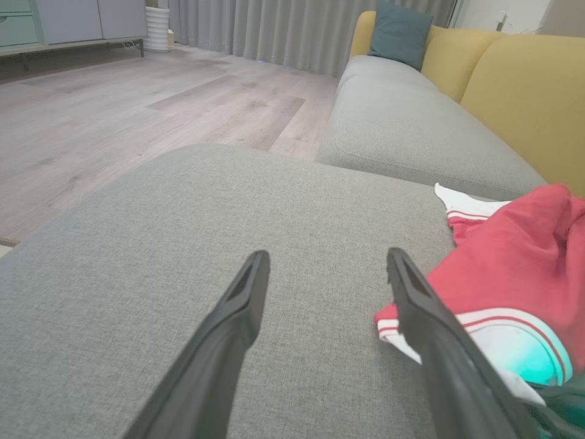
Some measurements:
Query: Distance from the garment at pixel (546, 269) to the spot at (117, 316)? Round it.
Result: 35 cm.
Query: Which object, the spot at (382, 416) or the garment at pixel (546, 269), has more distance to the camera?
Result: The garment at pixel (546, 269).
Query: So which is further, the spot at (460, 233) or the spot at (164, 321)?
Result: The spot at (460, 233).
